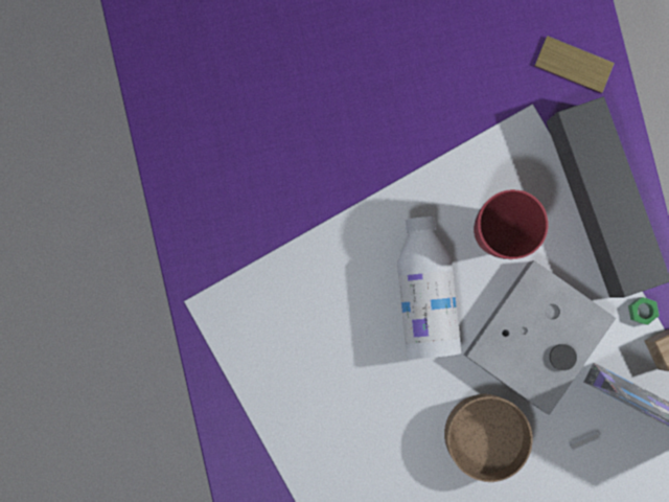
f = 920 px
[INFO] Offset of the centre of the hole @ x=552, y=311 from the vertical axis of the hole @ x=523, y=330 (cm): 3 cm
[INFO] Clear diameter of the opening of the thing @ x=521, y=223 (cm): 6 cm
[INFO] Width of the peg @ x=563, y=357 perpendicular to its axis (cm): 3 cm
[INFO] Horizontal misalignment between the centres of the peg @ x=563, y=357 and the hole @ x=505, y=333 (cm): 6 cm
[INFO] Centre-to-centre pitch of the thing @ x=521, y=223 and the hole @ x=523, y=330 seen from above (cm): 10 cm
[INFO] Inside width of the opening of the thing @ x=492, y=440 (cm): 8 cm
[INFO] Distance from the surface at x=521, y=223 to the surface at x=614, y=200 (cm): 9 cm
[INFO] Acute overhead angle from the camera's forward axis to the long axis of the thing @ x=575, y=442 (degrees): 67°
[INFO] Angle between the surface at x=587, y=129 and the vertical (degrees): 90°
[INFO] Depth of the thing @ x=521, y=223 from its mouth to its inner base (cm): 9 cm
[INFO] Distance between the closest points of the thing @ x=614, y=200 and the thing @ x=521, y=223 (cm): 6 cm
